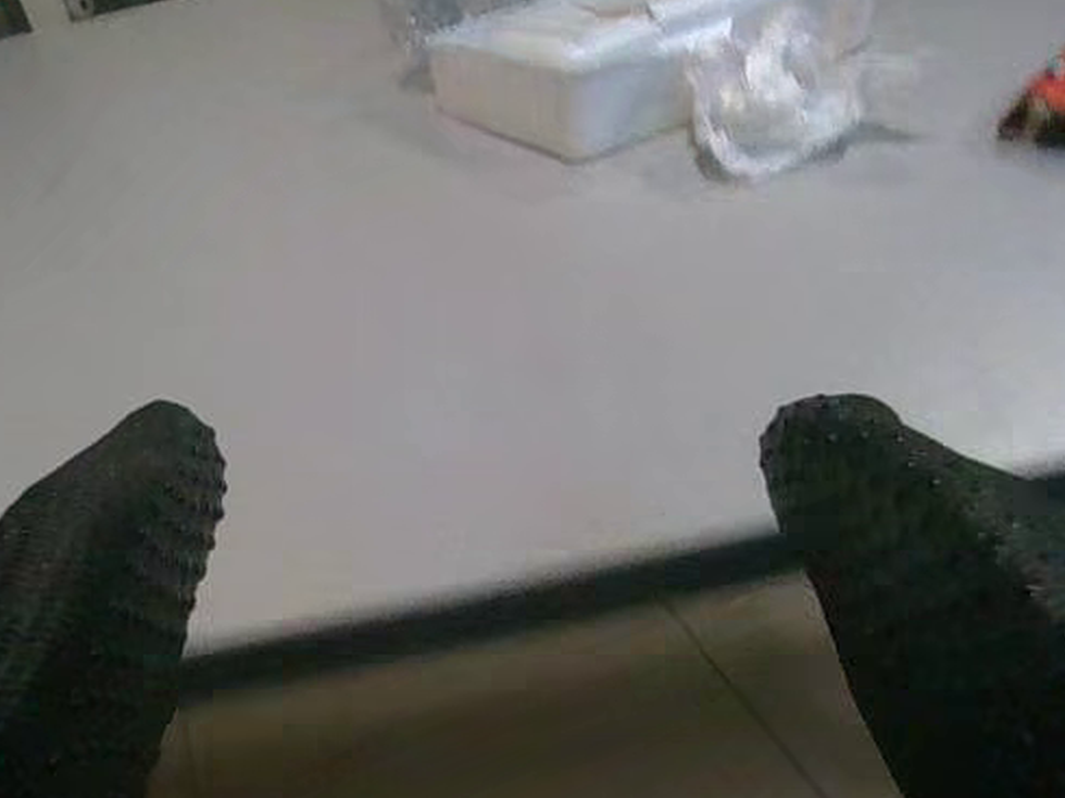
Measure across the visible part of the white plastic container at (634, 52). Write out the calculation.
True size ≈ 13.1 cm
Endpoints: (454, 115), (768, 7)
Size in pixels = √((768 − 454)² + (115 − 7)²) = 332 px
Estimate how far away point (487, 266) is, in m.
0.276
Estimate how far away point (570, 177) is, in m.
0.313
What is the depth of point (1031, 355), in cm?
20.2
